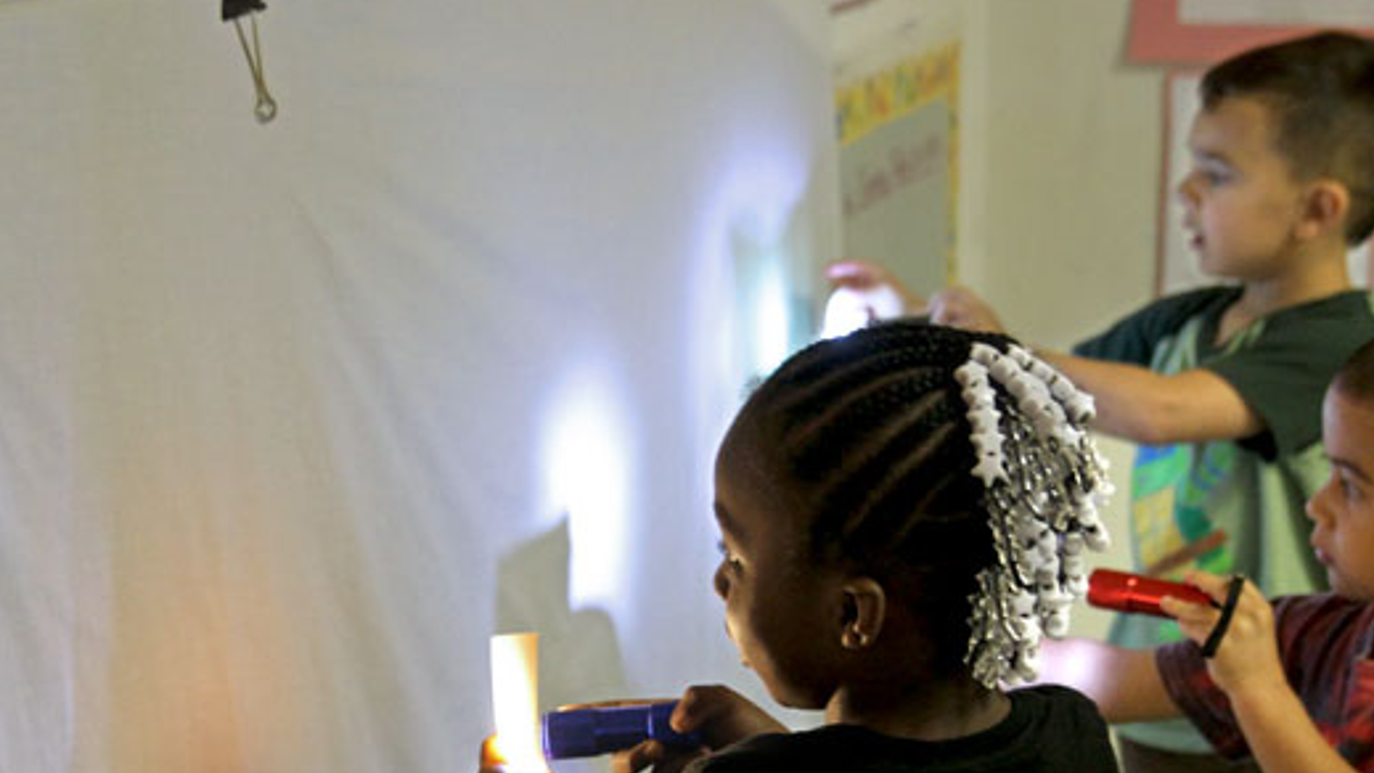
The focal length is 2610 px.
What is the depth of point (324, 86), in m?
1.614
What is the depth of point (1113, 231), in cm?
318.3
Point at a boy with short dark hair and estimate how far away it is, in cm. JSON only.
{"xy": [1235, 477], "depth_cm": 233.3}
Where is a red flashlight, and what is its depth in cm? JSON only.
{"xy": [1139, 591], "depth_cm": 185.7}
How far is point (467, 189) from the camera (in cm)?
172.7
